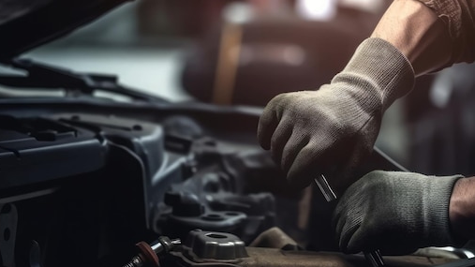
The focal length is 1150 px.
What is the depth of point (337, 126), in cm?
121.7
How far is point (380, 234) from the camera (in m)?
1.188
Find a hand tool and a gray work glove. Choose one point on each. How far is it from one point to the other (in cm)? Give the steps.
Hand tool: at (332, 197), depth: about 123.4 cm
Gray work glove: at (334, 116), depth: about 122.3 cm
Difference across the image: about 8.6 cm
Depth difference = 123.4 - 122.3 = 1.1 cm
Distance = sqrt(difference across the image^2 + depth difference^2) = sqrt(8.6^2 + 1.1^2) = 8.7 cm
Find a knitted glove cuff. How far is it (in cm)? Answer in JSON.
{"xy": [377, 75], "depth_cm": 127.6}
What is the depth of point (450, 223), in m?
1.177
